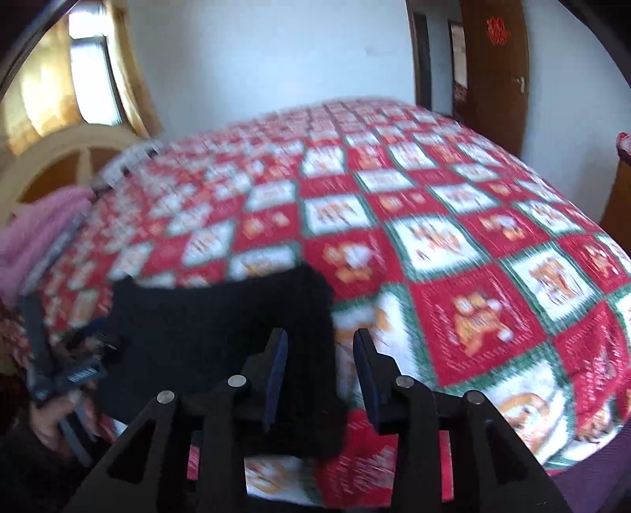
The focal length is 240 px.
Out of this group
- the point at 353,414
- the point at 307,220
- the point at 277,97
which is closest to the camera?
the point at 353,414

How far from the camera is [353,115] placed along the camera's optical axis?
0.828 meters

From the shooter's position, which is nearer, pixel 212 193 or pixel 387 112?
pixel 212 193

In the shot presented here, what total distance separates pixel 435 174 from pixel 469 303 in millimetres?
312

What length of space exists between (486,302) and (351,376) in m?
0.127

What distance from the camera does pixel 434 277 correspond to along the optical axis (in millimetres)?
204

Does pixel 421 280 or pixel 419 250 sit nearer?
pixel 421 280

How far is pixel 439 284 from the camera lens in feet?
0.646

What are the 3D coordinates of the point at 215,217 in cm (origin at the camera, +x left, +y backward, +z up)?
(17.9, -39.4, 9.6)

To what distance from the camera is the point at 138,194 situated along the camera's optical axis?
619mm

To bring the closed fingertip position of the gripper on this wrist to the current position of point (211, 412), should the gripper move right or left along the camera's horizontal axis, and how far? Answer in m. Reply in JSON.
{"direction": "left", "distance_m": 0.033}

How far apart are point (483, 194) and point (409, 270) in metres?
0.221

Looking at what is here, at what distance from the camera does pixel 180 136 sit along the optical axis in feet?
6.342

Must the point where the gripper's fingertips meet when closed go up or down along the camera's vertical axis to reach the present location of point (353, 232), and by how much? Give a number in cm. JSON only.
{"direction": "up", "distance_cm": 8.2}

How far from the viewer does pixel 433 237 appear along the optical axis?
9.50 inches

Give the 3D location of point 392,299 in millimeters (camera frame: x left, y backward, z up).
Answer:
(-64, -199, -24)

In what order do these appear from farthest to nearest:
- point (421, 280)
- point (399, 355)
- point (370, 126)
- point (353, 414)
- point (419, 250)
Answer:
point (370, 126) → point (419, 250) → point (421, 280) → point (399, 355) → point (353, 414)

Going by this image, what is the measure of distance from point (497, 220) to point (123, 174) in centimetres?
144.1

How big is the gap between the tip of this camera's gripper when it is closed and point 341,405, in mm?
52

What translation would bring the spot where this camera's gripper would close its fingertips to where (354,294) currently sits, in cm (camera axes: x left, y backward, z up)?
(-3.2, -8.8, 1.6)

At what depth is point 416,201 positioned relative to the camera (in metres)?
0.309

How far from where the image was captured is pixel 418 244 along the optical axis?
238mm

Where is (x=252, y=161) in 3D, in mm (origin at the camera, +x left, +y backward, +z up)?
(172, -581, 293)

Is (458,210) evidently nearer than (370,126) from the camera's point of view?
Yes

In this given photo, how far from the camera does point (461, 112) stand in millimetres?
2884

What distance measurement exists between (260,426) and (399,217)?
0.275 m

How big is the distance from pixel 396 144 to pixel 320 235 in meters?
0.416
